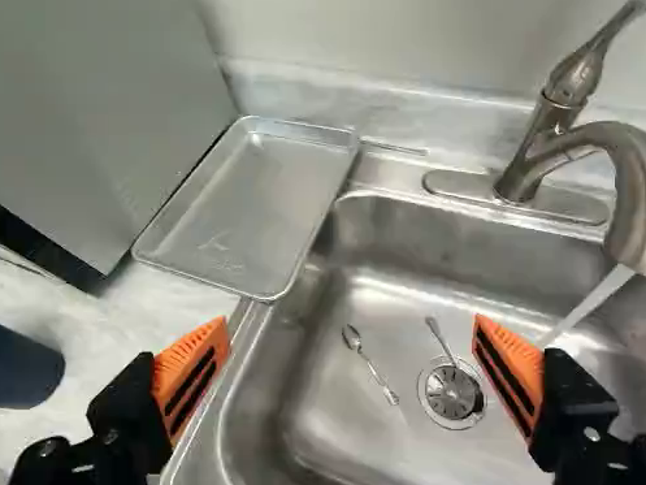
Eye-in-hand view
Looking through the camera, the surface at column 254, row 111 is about 59.1 cm away.
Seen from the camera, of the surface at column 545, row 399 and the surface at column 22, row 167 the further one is the surface at column 22, row 167.
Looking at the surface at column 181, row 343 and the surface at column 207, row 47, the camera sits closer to the surface at column 181, row 343.
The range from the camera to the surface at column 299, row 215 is 46.7 cm.
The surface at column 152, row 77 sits 40.8 cm from the camera.
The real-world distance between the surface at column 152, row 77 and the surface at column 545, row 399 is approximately 49.7 cm.
